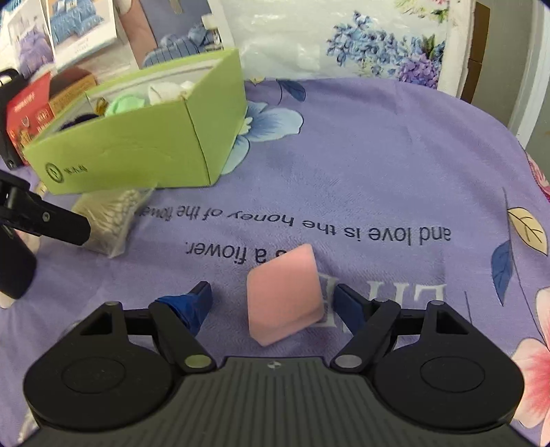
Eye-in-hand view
The straight-line distance between the point at [382, 210] and the pink sponge at [285, 295] is 11cm.
The range from the camera to the point at [449, 149] is 22cm.
Along the camera's viewing axis, the pink sponge at [285, 295] is 12cm out.
The point at [125, 30] sits 27cm from the camera.
In camera coordinates, the point at [458, 169] has a depth of 20cm.
In this image, the depth of the point at [382, 210] is roughly 18cm.
